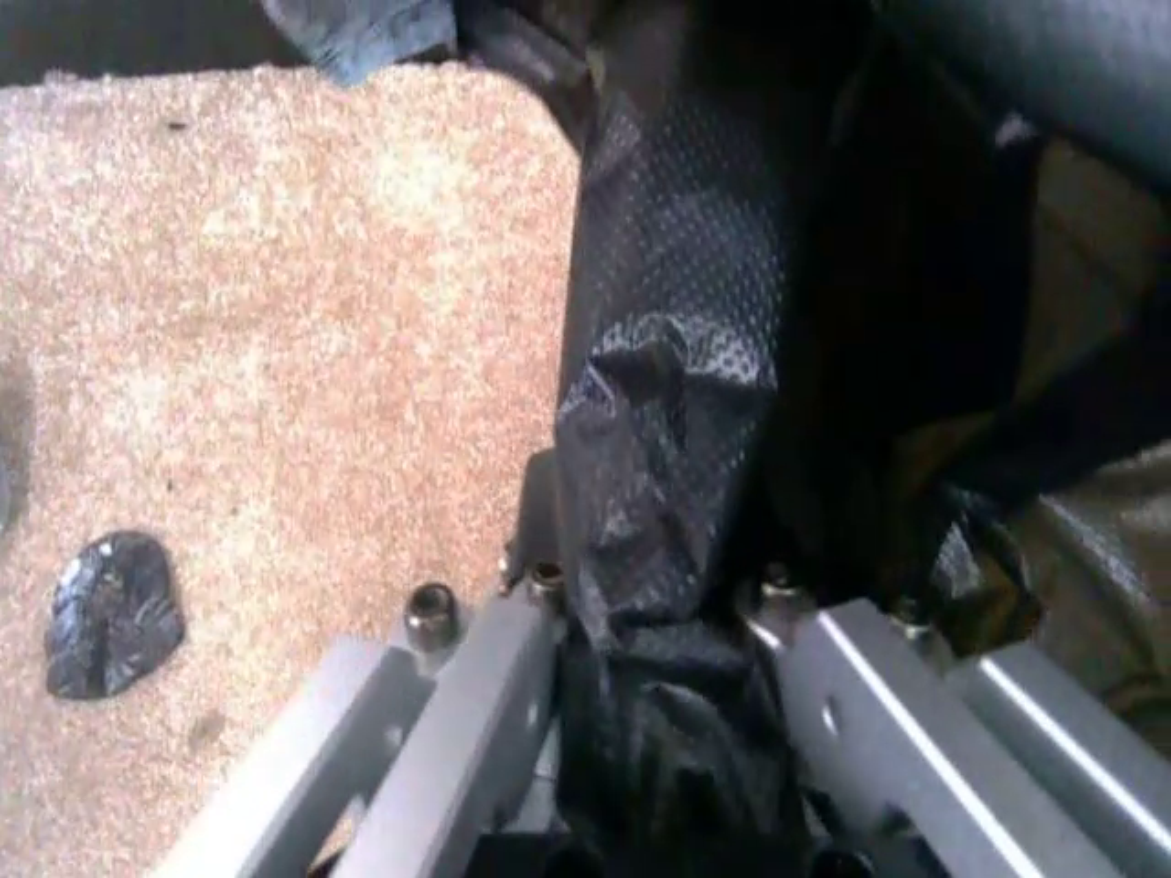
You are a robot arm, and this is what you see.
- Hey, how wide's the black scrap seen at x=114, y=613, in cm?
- Approx. 6.5 cm.
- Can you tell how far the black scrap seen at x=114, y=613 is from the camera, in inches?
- Approx. 11.5 in.
